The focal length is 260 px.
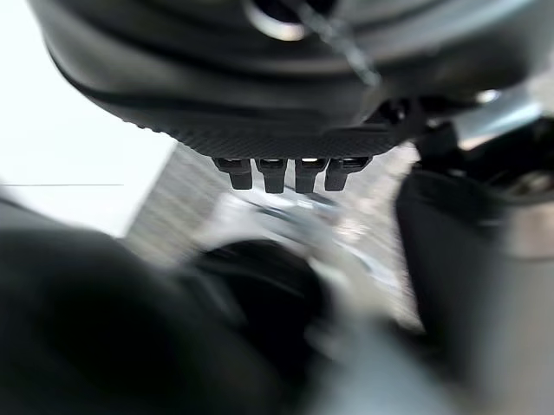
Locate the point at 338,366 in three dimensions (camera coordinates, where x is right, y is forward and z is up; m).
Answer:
(0.015, 0.062, -0.040)

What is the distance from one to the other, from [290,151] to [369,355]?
0.057 m

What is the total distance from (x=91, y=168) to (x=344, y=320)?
555mm

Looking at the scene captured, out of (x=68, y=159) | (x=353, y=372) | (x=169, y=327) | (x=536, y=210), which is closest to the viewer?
(x=536, y=210)

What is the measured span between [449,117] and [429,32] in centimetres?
1.7

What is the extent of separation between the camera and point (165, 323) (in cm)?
8.2

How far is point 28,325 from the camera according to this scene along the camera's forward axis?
0.071m

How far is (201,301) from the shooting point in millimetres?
99

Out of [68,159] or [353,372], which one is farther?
[68,159]

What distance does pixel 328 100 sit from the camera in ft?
0.161

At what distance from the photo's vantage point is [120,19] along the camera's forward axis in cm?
4.2

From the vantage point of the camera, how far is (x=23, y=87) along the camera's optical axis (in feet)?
1.044

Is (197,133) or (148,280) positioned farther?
(148,280)

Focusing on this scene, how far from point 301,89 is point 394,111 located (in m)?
0.019

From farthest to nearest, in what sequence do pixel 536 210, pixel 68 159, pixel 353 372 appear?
pixel 68 159
pixel 353 372
pixel 536 210

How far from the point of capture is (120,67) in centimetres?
4.9

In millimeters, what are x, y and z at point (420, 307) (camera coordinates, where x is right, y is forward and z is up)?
(31, 53, -21)

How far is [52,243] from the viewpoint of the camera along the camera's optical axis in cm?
9.5

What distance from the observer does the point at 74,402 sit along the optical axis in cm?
6.1

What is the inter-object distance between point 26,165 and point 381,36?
19.79 inches

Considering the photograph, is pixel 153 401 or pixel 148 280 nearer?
pixel 153 401

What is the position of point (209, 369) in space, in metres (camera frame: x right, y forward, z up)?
(-0.021, 0.081, -0.051)

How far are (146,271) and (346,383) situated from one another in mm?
74
